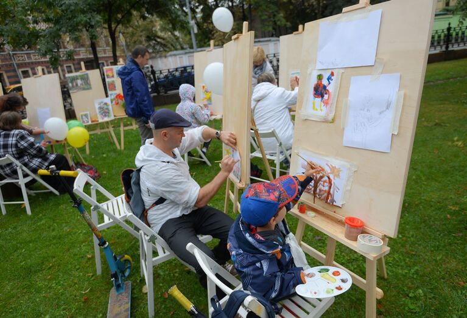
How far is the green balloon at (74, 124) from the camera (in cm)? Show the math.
Endpoints: (67, 125), (82, 123)
Physical size ≈ 29.2 cm
Size in the image = √((82 − 67)² + (125 − 123)²) = 15 px
Focal length ≈ 270 px
Distance from the camera = focal length × physical size / size in the image = 270 × 29.2 / 15 = 525.6 cm
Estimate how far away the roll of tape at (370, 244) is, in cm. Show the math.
Endpoints: (356, 244), (383, 244)
Physical size ≈ 13.6 cm
Size in the image = 383 − 356 = 27 px
Distance from the camera = focal length × physical size / size in the image = 270 × 13.6 / 27 = 136.0 cm
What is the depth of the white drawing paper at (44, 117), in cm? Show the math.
Endpoints: (42, 107), (42, 128)
Physical size ≈ 36.8 cm
Size in the image = 128 − 107 = 21 px
Distance from the camera = focal length × physical size / size in the image = 270 × 36.8 / 21 = 473.1 cm
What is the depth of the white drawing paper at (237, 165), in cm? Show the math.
Endpoints: (231, 148), (239, 181)
Physical size ≈ 27.8 cm
Size in the image = √((239 − 231)² + (181 − 148)²) = 34 px
Distance from the camera = focal length × physical size / size in the image = 270 × 27.8 / 34 = 220.8 cm
